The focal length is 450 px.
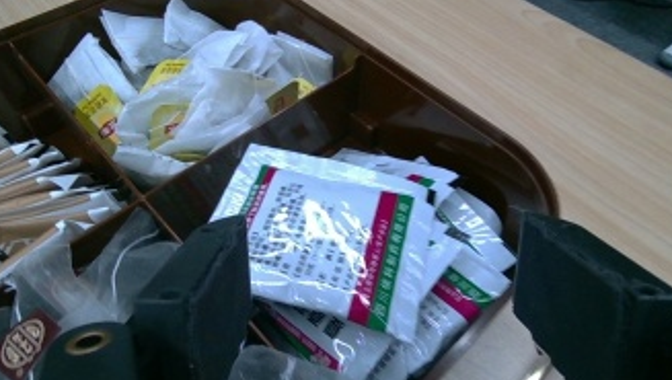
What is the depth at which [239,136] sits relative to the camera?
0.652 ft

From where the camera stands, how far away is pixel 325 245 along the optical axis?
16.2 centimetres

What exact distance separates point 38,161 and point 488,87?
0.264 meters

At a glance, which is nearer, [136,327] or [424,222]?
[136,327]

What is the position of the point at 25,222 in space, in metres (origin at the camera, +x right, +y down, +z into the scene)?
(-0.118, 0.013, 0.171)

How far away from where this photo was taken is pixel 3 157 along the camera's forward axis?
8.33 inches

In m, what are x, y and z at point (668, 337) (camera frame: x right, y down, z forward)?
(0.049, 0.022, 0.064)

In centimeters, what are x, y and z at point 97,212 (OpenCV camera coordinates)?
(-9.2, 0.9, 17.3)

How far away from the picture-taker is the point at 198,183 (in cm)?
19.5

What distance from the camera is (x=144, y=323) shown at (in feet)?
0.216

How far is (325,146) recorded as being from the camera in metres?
0.252

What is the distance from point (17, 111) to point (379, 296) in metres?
0.223

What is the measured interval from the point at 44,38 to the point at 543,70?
1.002ft

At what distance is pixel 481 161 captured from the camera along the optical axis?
20.5cm

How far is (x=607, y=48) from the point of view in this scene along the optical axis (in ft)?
1.084

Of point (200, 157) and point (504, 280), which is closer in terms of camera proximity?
point (504, 280)

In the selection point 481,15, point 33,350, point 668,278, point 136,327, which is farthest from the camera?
point 481,15

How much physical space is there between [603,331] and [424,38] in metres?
0.298

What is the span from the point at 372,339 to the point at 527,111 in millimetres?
203

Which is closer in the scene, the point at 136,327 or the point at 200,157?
the point at 136,327

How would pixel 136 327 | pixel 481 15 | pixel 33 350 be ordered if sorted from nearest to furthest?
pixel 136 327, pixel 33 350, pixel 481 15

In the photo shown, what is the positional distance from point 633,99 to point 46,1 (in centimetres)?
43.2

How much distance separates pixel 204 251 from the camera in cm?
8.2
